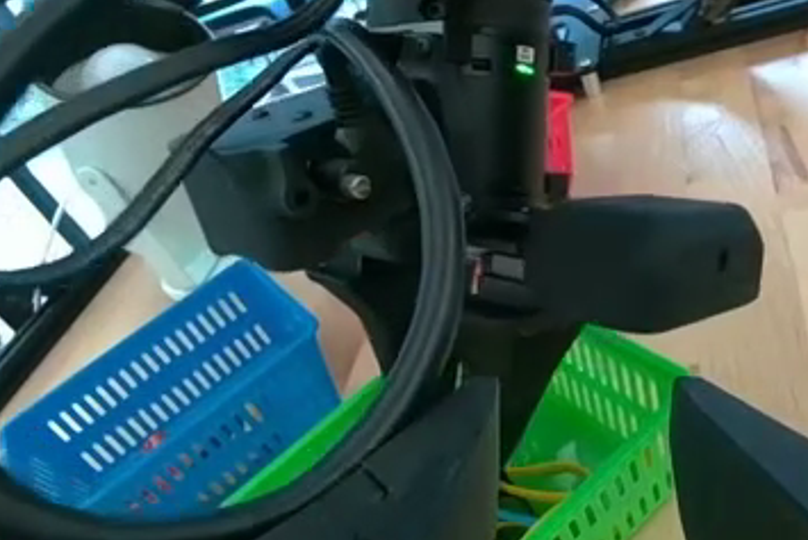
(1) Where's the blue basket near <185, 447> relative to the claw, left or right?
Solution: left
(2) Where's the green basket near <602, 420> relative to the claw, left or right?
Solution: right
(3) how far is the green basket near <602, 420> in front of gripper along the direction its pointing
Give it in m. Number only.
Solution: 0.185
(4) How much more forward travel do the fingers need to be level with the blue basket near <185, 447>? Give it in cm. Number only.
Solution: 18.7
